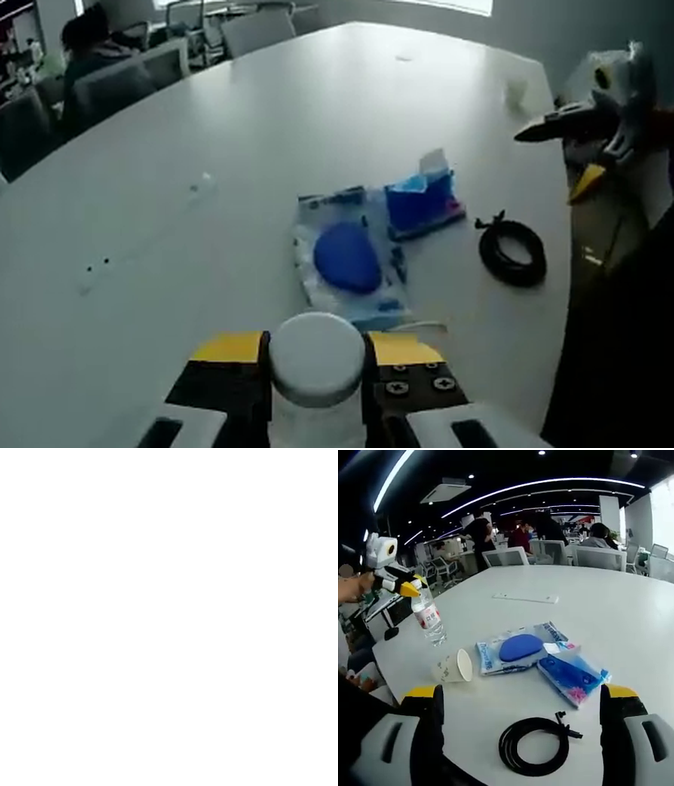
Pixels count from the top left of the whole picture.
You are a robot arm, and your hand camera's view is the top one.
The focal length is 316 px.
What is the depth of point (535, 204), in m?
0.447
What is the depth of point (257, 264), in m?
0.397
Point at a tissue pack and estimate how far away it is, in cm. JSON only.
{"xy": [422, 200], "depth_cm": 42.8}
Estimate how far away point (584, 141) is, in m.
0.299
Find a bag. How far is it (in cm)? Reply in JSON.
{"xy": [317, 254], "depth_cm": 38.6}
